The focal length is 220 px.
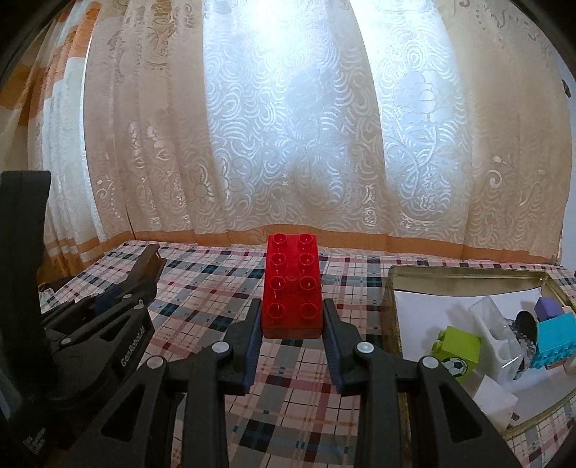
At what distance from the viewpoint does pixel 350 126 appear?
260 mm

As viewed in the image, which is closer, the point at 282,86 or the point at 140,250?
the point at 282,86

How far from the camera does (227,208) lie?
37.3cm

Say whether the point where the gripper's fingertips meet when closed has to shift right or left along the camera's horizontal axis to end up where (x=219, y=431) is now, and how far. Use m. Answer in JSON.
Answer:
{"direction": "left", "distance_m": 0.020}

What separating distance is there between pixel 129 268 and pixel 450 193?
1.915ft

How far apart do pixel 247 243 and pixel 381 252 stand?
0.236 m

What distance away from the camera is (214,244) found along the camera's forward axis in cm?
41.6

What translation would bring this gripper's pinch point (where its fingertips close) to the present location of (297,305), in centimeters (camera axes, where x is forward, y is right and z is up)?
(-2.2, 0.2, 0.8)

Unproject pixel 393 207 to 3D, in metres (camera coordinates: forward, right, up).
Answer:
(0.315, 0.160, 0.063)

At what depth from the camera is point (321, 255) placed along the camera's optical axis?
356 mm

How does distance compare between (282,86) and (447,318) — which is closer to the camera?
(447,318)

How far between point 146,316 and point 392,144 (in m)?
0.339

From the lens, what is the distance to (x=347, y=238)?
0.355 m

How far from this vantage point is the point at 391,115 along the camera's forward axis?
0.249m

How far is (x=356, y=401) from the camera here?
0.457ft

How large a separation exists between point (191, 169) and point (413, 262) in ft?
1.336

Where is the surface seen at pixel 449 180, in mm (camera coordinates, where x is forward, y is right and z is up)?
(256, 235, 101)

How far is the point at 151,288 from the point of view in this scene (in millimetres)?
158

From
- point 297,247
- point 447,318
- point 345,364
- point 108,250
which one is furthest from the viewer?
point 108,250

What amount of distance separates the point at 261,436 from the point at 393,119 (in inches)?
15.17

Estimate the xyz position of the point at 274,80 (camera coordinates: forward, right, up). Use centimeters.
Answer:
(28.9, -2.6, 27.8)

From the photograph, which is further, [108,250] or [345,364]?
[108,250]

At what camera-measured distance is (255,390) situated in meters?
0.157

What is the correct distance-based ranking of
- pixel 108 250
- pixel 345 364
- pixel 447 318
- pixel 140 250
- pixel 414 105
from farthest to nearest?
pixel 108 250, pixel 140 250, pixel 414 105, pixel 447 318, pixel 345 364

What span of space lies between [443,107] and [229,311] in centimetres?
39.8

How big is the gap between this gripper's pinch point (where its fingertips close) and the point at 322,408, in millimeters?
92

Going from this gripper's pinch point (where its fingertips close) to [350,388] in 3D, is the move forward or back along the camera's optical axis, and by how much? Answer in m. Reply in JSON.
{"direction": "back", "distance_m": 0.066}
